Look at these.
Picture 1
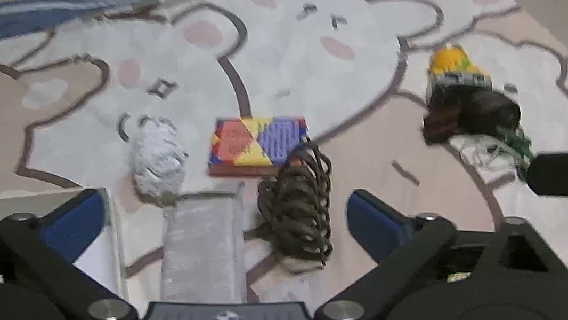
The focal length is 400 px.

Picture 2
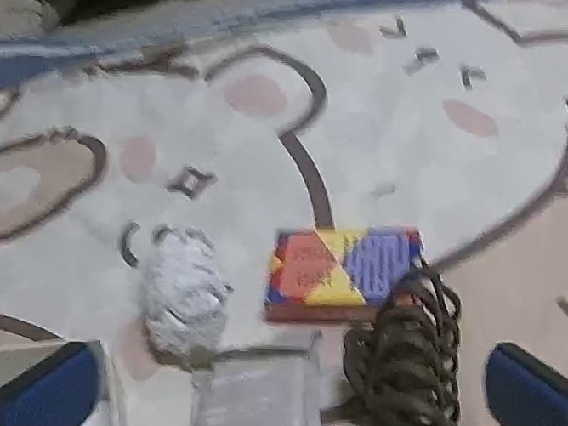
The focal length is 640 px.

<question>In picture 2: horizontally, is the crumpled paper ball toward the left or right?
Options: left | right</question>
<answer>left</answer>
